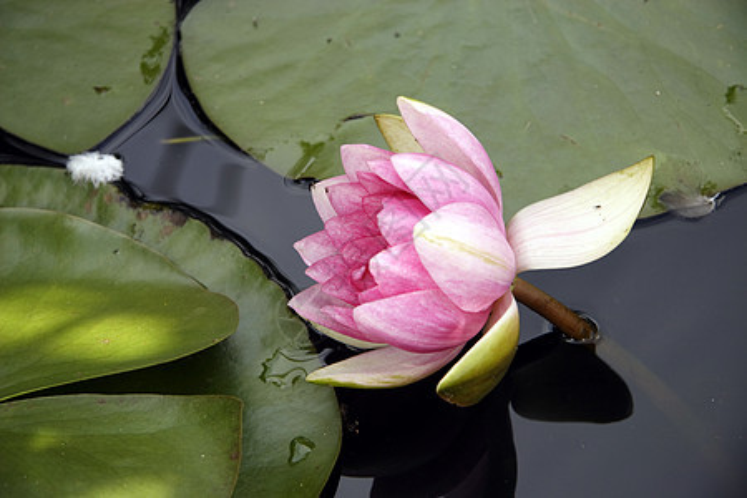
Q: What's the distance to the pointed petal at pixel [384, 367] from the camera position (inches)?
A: 13.0 in
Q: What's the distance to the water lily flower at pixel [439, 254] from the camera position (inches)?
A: 11.9 in
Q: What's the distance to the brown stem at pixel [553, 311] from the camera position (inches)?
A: 13.6 in
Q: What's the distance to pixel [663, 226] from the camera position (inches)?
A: 15.6 in
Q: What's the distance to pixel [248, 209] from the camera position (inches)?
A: 16.6 in
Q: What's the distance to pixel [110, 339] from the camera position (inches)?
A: 13.4 in
